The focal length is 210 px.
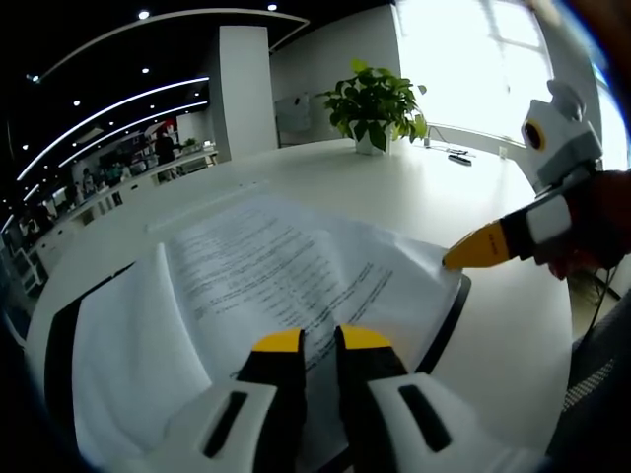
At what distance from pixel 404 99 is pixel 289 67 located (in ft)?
11.049

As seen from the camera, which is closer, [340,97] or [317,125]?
[340,97]

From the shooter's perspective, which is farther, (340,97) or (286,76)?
(286,76)

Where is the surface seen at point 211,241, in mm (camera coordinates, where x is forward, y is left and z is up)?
(222, 125, -7)

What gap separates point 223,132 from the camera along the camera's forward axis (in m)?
2.306

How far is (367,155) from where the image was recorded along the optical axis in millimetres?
686

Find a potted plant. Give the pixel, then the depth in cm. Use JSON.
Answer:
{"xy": [379, 103], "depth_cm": 49.8}

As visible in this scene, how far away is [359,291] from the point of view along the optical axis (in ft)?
0.477

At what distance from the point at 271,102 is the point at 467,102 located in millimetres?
2505

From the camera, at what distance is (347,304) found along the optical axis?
13.7 cm

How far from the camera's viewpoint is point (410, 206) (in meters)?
0.292

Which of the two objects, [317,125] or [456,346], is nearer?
[456,346]

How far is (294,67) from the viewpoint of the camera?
2.648 m

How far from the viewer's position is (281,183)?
439 mm

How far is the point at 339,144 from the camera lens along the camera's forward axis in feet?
3.312

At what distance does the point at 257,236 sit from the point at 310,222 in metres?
0.063

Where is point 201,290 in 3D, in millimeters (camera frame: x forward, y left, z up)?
(154, 100, -46)

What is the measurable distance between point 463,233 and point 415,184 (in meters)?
0.192
